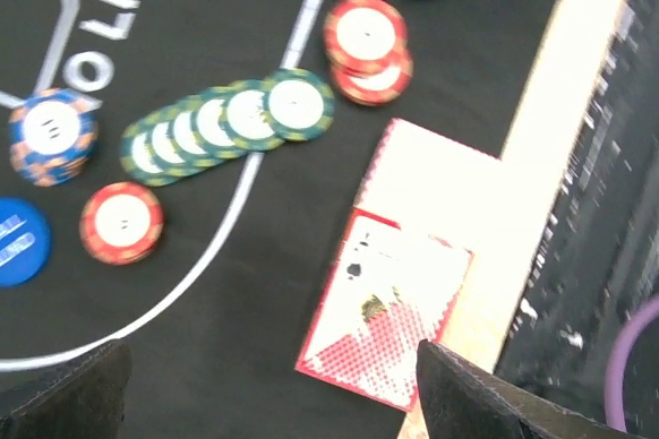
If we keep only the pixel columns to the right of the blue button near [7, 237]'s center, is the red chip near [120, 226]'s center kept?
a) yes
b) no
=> a)
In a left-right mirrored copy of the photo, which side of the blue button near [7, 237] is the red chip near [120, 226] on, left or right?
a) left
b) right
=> a)
